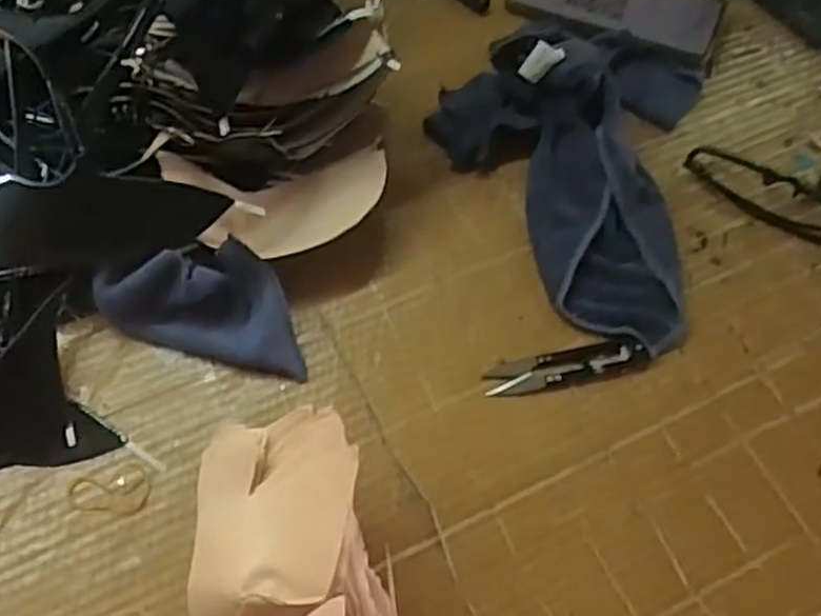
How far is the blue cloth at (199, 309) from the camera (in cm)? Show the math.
Opposite edges: (91, 279), (295, 334)
True span: about 13.0 cm
Span in the image = sqrt((295 - 91)^2 + (334 - 279)^2) = 211 px
Focal length: about 810 px
Depth = focal length * true span / span in the image = 810 * 13.0 / 211 = 49.9 cm
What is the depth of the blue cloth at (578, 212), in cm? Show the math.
Opposite edges: (601, 36), (603, 337)
True span: about 20.8 cm
Span in the image = sqrt((603 - 601)^2 + (337 - 36)^2) = 301 px
Depth = focal length * true span / span in the image = 810 * 20.8 / 301 = 56.0 cm
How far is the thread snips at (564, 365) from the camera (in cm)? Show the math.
Opposite edges: (487, 390), (646, 354)
True span: about 10.3 cm
Span in the image = sqrt((646 - 487)^2 + (390 - 354)^2) = 163 px
Depth = focal length * true span / span in the image = 810 * 10.3 / 163 = 51.2 cm
